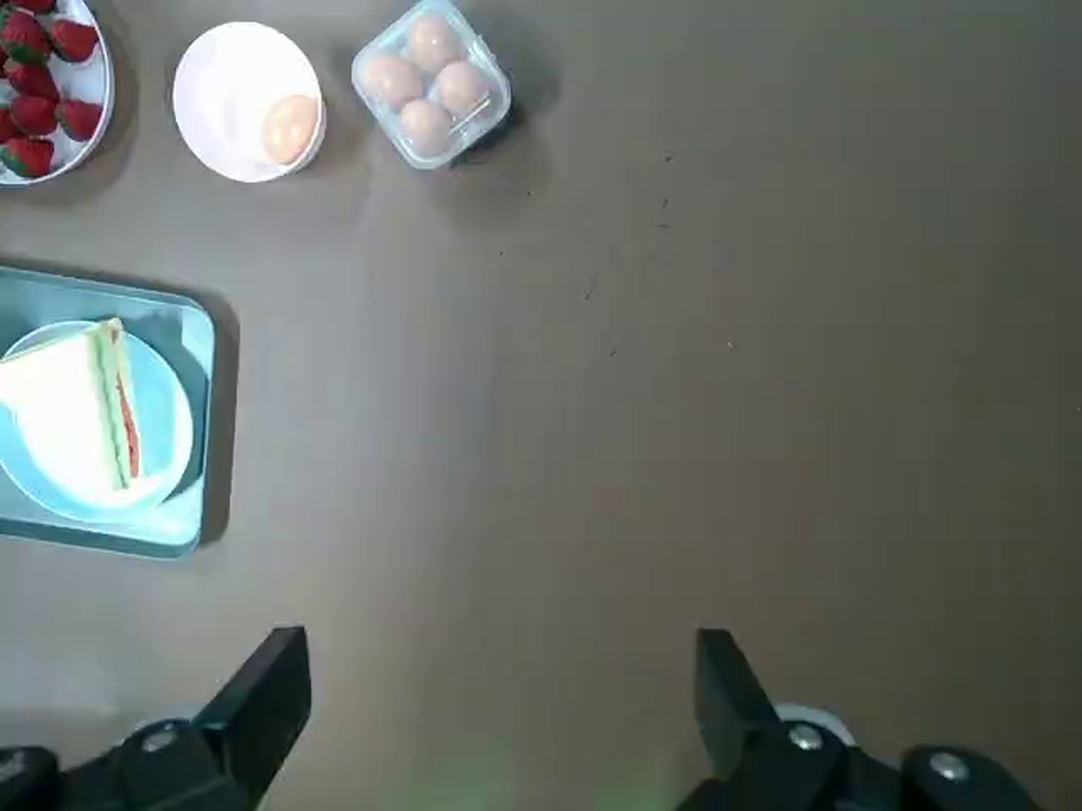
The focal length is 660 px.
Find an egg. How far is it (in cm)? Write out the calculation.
Position in the image: (389, 76)
Endpoints: (365, 61), (418, 97)
Apparent size = √((418 - 365)² + (97 - 61)²) = 64 px
Actual size ≈ 4.6 cm
Depth = focal length × actual size / apparent size = 660 × 4.6 / 64 = 47.4 cm
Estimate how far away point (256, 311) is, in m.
0.586
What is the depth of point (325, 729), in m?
0.658
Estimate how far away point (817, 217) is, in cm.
56.3
